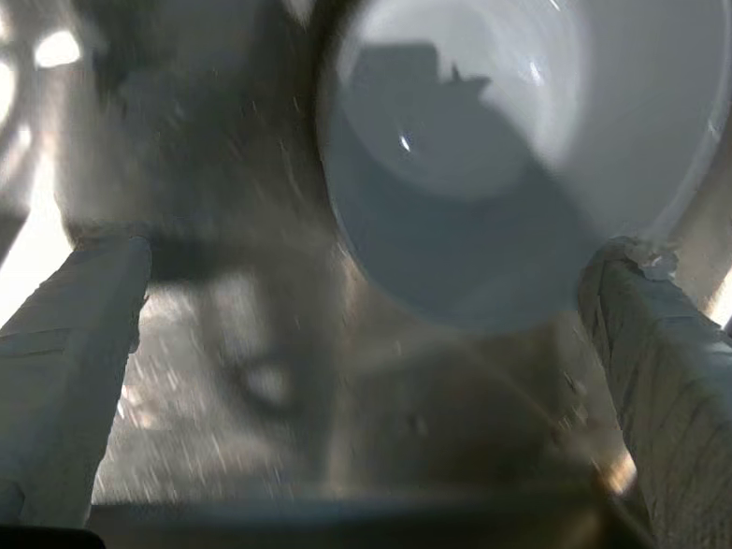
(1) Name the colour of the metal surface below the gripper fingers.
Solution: Silver-grey
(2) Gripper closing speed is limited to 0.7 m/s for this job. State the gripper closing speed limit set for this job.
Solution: 0.7 m/s
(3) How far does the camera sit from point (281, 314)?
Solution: Approx. 21.0 centimeters
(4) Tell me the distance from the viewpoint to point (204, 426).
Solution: Approx. 21.6 centimeters
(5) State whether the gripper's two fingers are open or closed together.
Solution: The two fingers are open, with a wide gap between them.
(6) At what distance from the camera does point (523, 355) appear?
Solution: Approx. 26.1 centimeters
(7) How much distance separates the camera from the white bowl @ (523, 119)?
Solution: Approx. 21.2 centimeters
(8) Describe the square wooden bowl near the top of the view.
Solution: It's round and white, not square or wooden.
